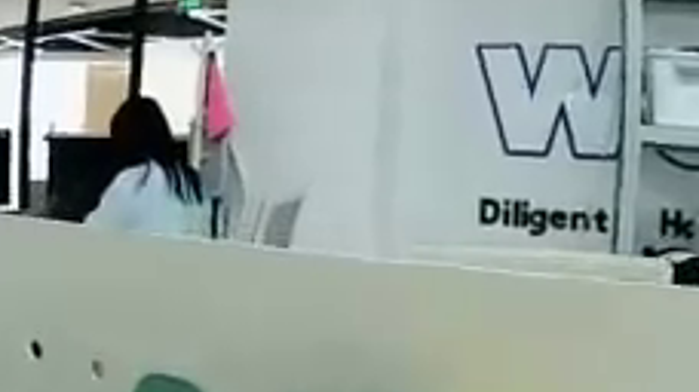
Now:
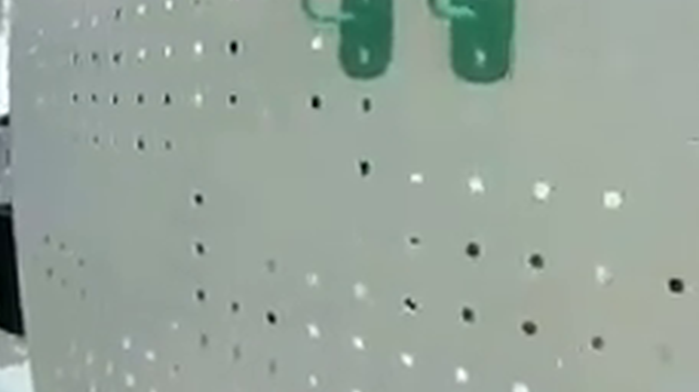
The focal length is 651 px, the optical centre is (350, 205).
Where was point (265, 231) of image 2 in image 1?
out of view
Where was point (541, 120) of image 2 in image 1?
out of view
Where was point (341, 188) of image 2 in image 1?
out of view
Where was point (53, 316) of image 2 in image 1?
out of view
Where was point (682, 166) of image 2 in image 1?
out of view
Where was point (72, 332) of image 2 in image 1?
out of view
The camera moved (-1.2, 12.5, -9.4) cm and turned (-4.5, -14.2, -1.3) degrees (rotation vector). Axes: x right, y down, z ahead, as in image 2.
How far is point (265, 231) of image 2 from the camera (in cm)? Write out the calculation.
Match in image 1: out of view, so can't triangulate
Estimated depth: about 30.6 cm
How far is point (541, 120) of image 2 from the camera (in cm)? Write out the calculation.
Match in image 1: out of view, so can't triangulate
Estimated depth: about 21.9 cm
